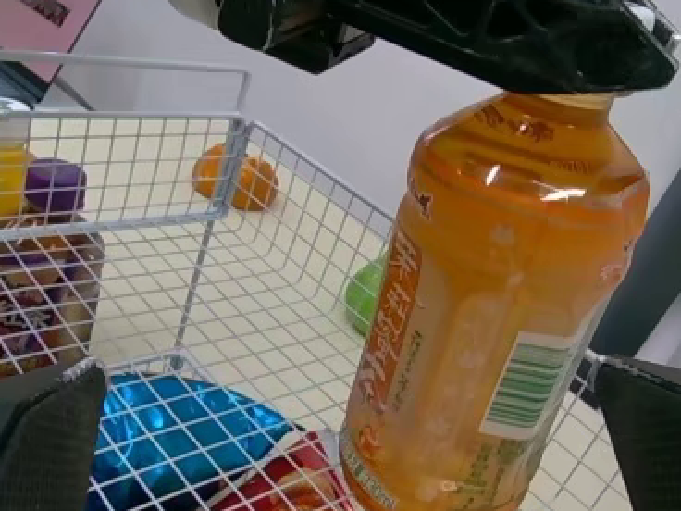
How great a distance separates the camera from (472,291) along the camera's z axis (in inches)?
6.71

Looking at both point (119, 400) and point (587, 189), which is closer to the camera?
point (587, 189)

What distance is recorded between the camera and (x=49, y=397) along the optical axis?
0.255 ft

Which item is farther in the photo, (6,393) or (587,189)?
(587,189)

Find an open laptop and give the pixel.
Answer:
(21, 6)

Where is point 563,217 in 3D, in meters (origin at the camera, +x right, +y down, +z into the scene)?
(0.048, -0.008, 0.162)

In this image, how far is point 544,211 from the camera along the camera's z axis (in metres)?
0.161

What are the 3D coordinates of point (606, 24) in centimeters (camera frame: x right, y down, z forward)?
(4.8, -4.1, 13.7)

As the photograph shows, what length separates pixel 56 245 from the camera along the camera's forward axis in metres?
0.360

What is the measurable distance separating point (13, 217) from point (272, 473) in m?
0.174

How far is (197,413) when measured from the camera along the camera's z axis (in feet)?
1.137

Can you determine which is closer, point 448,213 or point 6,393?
point 6,393

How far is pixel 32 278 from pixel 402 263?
0.775ft

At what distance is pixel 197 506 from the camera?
0.312 metres

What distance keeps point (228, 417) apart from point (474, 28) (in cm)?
25.2

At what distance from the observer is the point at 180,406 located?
1.131ft

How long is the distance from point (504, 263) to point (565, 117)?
34mm

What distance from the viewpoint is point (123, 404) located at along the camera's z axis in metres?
0.330
